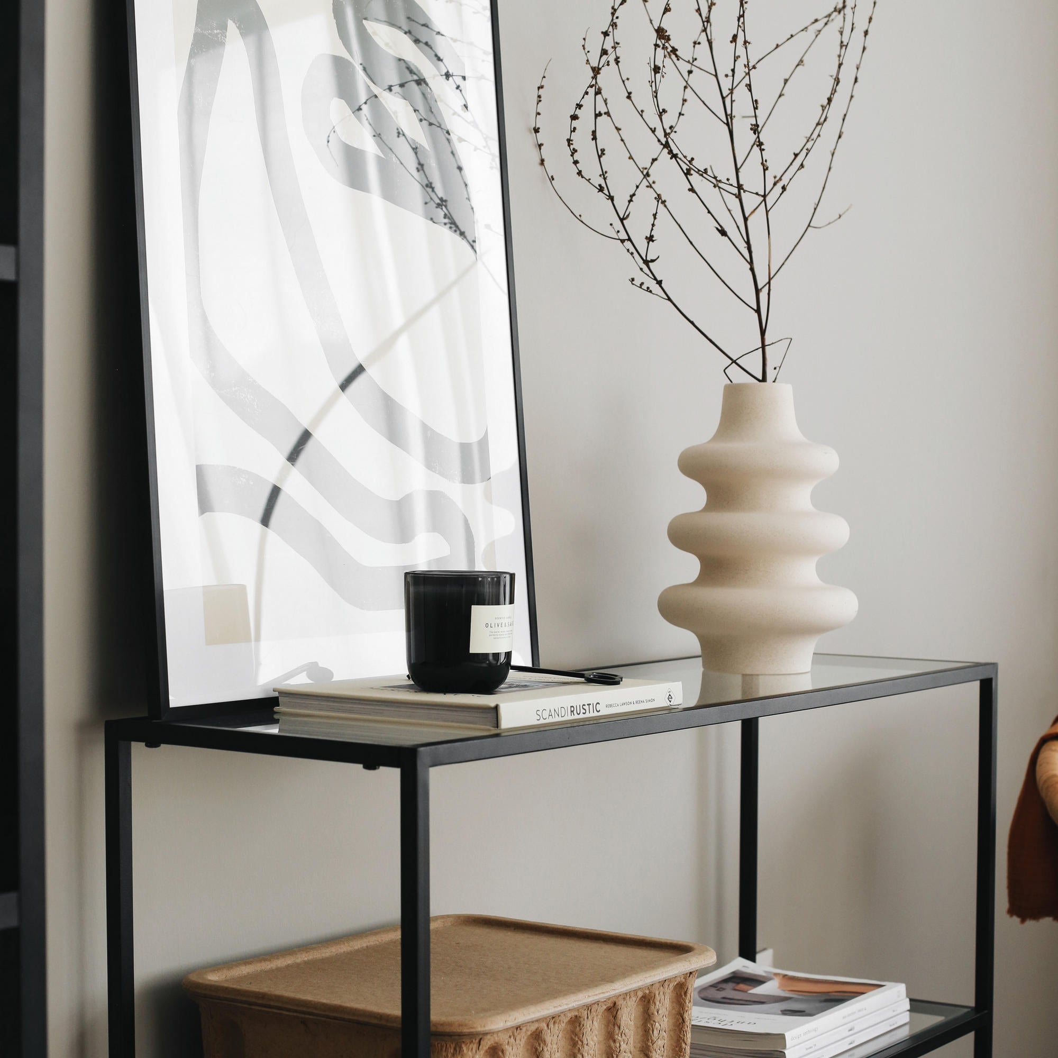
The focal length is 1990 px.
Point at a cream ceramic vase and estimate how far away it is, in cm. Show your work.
Position in the image: (757, 540)
Opposite edges: (757, 382), (757, 674)
Apparent size = 674 - 382 = 292 px
Actual size ≈ 25.1 cm
Depth = focal length * actual size / apparent size = 1990 * 25.1 / 292 = 171.1 cm
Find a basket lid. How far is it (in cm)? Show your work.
Position in the image: (459, 974)
Opposite edges: (188, 987), (713, 957)
Apparent size = sqrt((713 - 188)^2 + (987 - 957)^2) = 526 px
Actual size ≈ 40.1 cm
Depth = focal length * actual size / apparent size = 1990 * 40.1 / 526 = 151.7 cm
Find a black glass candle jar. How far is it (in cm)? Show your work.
Position in the image: (458, 628)
Opposite edges: (457, 570), (460, 693)
Apparent size = sqrt((460 - 457)^2 + (693 - 570)^2) = 123 px
Actual size ≈ 8.8 cm
Depth = focal length * actual size / apparent size = 1990 * 8.8 / 123 = 142.4 cm
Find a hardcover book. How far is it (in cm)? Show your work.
Position in the image: (478, 708)
Opposite edges: (281, 701), (681, 698)
Apparent size = sqrt((681 - 281)^2 + (701 - 698)^2) = 400 px
Actual size ≈ 28.4 cm
Depth = focal length * actual size / apparent size = 1990 * 28.4 / 400 = 141.3 cm
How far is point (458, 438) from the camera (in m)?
1.669
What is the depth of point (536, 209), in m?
1.813
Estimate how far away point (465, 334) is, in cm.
168.4
